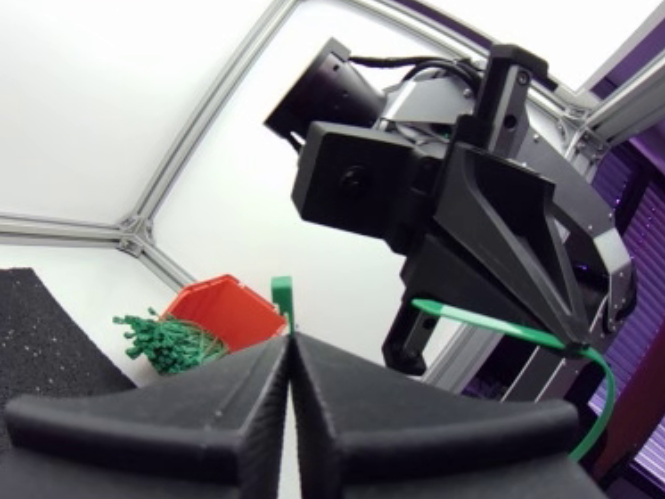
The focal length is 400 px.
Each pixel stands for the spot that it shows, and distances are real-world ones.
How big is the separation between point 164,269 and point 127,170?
232 millimetres

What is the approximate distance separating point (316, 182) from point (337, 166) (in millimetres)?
12

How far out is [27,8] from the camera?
342 mm

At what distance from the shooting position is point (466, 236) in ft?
0.453

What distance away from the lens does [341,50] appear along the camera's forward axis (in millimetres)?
221

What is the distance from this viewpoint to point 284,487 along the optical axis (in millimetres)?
456

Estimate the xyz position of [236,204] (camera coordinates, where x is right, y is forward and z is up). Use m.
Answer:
(-0.204, 0.841, 0.097)

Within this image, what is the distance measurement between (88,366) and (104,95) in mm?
452

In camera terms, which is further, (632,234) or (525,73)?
(632,234)

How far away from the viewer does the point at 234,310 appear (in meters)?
0.715

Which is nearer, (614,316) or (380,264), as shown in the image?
(614,316)

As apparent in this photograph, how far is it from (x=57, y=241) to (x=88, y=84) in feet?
0.952

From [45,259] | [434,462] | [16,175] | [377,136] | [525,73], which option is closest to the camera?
[434,462]

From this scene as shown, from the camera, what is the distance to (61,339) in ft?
1.338

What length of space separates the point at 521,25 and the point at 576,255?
48.3 centimetres

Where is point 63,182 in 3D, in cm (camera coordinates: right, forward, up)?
(-48.0, 60.3, 11.8)

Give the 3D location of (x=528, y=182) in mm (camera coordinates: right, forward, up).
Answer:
(80, 149, 26)

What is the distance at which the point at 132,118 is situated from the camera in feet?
2.202

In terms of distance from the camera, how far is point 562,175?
0.291m

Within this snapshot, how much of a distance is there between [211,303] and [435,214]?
0.614m

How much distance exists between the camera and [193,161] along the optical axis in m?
0.856

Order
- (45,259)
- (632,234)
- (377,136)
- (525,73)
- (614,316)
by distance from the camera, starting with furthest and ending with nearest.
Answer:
(632,234) > (45,259) > (614,316) > (377,136) > (525,73)

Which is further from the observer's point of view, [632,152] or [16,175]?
[632,152]
